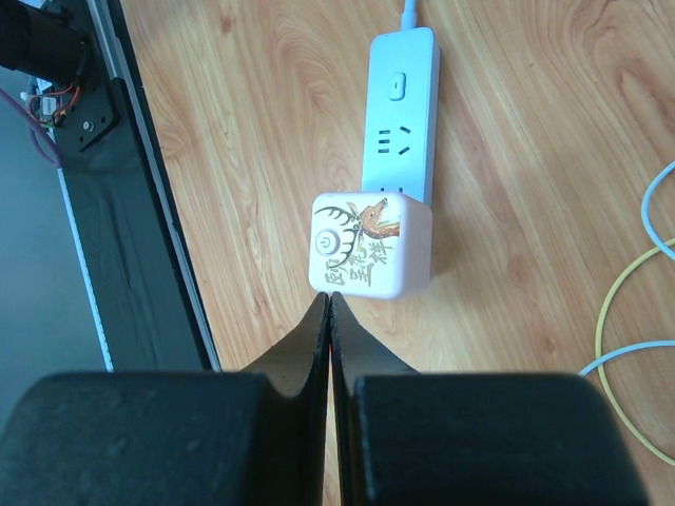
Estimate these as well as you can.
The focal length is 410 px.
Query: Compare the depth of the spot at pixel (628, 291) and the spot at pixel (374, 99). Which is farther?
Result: the spot at pixel (374, 99)
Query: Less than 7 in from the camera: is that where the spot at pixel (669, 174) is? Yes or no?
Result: no
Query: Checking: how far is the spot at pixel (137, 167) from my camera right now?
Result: 16.3 in
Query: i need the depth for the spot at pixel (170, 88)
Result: 15.8 in
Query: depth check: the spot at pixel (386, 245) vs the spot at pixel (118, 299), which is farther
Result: the spot at pixel (118, 299)
